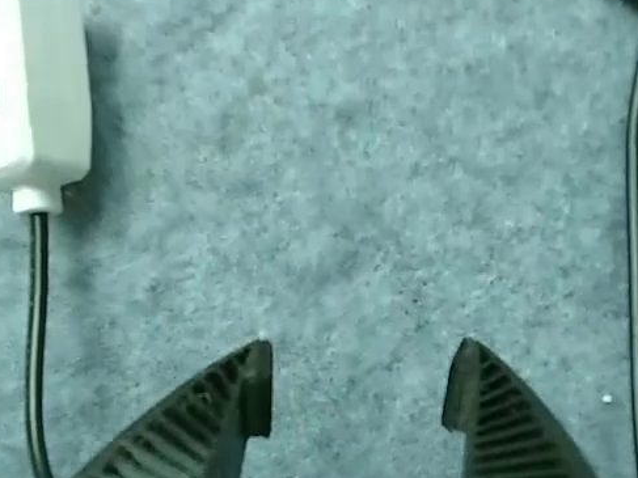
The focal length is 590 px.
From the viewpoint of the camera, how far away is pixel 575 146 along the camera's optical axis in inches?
5.62

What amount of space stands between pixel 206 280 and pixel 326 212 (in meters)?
0.035

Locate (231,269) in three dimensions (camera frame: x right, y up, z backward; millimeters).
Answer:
(-22, -8, -149)

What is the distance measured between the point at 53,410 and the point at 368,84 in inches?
4.54

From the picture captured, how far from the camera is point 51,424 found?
0.149 meters

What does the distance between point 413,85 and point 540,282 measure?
0.057 m

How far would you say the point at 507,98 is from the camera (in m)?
0.146

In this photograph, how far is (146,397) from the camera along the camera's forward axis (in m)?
0.147

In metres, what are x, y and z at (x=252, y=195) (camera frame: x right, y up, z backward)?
(-0.017, 0.011, -0.151)

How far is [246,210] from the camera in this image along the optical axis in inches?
5.91

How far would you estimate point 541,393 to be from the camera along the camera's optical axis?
0.447 ft

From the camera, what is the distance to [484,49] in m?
0.148

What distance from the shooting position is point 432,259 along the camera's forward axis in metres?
0.143

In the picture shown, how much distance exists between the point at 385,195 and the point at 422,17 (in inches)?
1.82

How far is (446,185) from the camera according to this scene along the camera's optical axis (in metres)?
0.145

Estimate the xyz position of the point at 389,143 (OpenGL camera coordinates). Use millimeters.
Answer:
(18, 24, -148)

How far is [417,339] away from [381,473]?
3.2cm

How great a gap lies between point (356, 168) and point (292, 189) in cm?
1.7
